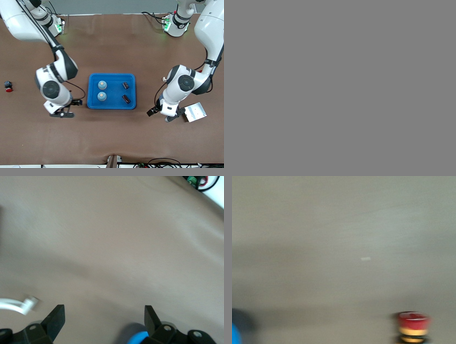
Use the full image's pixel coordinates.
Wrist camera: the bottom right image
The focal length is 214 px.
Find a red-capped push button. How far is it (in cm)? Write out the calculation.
Position in the image: (412, 337)
Endpoints: (395, 339), (428, 339)
Size in the image = 428 - 395 = 33 px
True size ≈ 4.7 cm
Distance from the camera = focal length * true size / size in the image = 214 * 4.7 / 33 = 30.5 cm
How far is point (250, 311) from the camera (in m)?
0.306
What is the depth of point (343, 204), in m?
0.287
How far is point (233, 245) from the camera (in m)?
0.287
